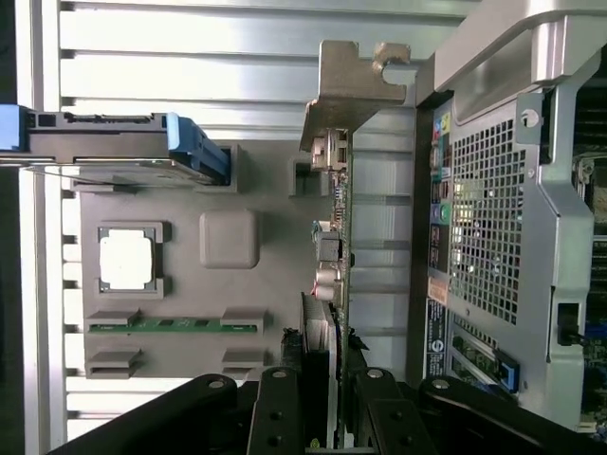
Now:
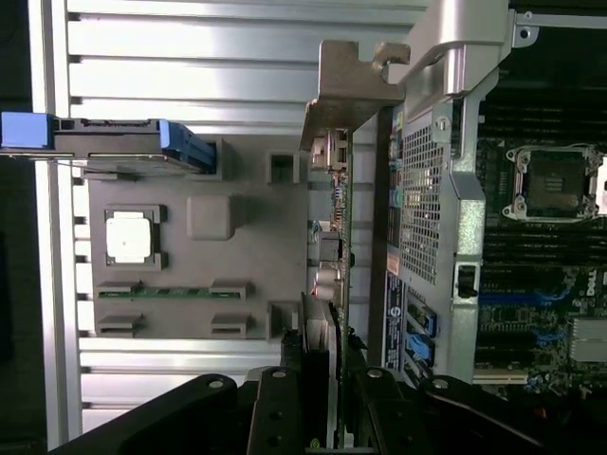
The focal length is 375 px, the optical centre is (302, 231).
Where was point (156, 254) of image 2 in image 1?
[159, 279]
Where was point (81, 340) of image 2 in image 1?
[68, 380]
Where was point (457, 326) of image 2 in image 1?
[556, 382]
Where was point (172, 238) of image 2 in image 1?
[177, 260]
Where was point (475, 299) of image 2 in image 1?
[580, 347]
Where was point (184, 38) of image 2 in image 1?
[193, 30]
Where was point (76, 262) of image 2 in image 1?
[64, 287]
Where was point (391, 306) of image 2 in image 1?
[432, 339]
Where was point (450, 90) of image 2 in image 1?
[540, 76]
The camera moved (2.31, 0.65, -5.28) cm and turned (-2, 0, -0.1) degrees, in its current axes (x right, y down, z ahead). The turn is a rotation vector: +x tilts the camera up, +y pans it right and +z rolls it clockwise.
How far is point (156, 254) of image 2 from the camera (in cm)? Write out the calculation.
Match in image 1: (159, 279)
Lens distortion: small
Without the rotation = (159, 279) rotated by (2, 0, 0.1) degrees = (159, 266)
Disparity in y = 266 − 254 = 12 px
Pixels from centre = 266 − 231 = 35 px
Depth = (focal length × move down − pixels from centre × move ahead) ÷ disparity = (375 × 0.65 − 35 × (-5.28)) ÷ 12 = (243.75 − (-184.8)) ÷ 12 = 428.55 ÷ 12 = 35.7 cm
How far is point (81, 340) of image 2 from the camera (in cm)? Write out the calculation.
Match in image 1: (68, 380)
Lens distortion: small
Without the rotation = (68, 380) rotated by (2, 0, 0.1) degrees = (71, 365)
Disparity in y = 365 − 340 = 25 px
Pixels from centre = 365 − 231 = 134 px
Depth = (focal length × move down − pixels from centre × move ahead) ÷ disparity = (375 × 0.65 − 134 × (-5.28)) ÷ 25 = (243.75 − (-707.52)) ÷ 25 = 951.27 ÷ 25 = 38.1 cm
